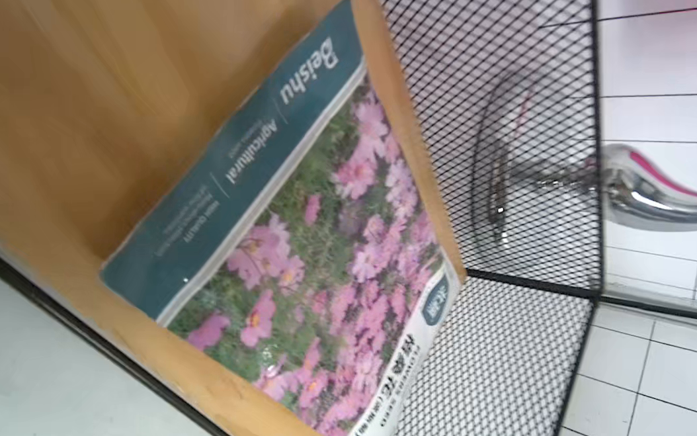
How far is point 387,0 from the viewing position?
205 mm

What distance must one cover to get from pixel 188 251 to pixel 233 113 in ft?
0.134

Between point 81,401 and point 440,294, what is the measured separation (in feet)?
0.583

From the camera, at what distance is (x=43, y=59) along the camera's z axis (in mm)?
107

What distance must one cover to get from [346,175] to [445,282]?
111mm

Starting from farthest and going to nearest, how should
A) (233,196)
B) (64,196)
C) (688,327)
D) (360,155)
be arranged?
(688,327) → (360,155) → (233,196) → (64,196)

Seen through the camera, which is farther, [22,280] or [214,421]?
[214,421]

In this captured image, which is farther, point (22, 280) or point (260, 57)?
point (260, 57)

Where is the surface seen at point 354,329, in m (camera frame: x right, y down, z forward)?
(0.004, 0.046, 0.193)

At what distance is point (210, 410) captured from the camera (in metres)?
0.148

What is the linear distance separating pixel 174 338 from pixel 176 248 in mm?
30

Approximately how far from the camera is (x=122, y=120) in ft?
0.393

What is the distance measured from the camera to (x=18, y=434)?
0.388 ft

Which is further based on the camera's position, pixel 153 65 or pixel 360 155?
pixel 360 155

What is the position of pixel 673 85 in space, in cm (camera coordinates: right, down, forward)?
(27.4, -10.3, 36.4)

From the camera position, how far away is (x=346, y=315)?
0.616ft

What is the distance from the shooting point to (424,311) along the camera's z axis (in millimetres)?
238

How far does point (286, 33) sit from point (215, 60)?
30mm

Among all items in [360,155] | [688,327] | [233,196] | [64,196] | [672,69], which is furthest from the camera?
[688,327]

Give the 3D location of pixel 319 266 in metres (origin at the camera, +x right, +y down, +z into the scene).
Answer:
(-0.010, 0.018, 0.170)

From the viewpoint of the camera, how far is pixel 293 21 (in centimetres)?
15.7

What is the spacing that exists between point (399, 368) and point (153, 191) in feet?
0.493

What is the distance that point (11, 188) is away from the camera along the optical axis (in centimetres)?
10.6
